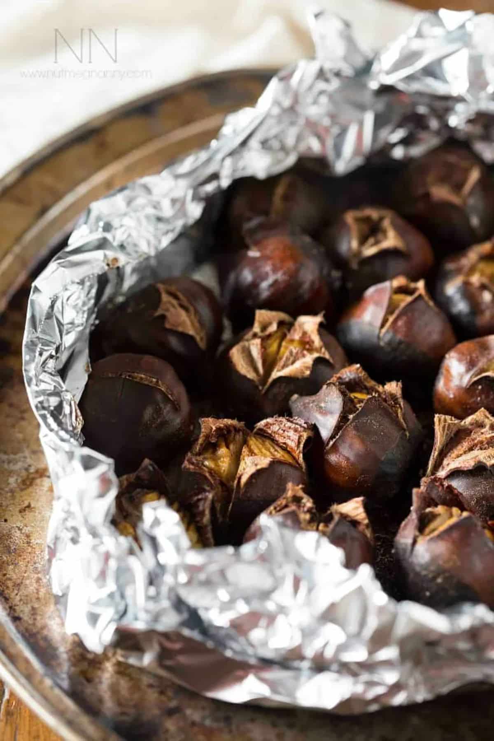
(1) Need depth of the chestnut located at [361, 435] from the camera. Roughly is fine.
Solution: Close to 0.29 m.
(2) What's the camera depth reading for pixel [38, 529]? Roughly is fine.
Solution: Approximately 0.31 m.
(3) what is distance of pixel [493, 620] to the camera
Roughly is fine.
Solution: Roughly 0.25 m from the viewpoint.
(4) Straight-line distance, pixel [356, 476] to the chestnut located at [361, 435]? Roughly is fine.
Solution: They're about 0.01 m apart.
(5) how far away is pixel [417, 571] from the camera in this shot
Roughly is fine.
Solution: 0.27 m, roughly.
(6) Work out how far pixel [356, 476] is from the camera's viewpoint. Roughly is fine.
Solution: Roughly 0.30 m from the viewpoint.
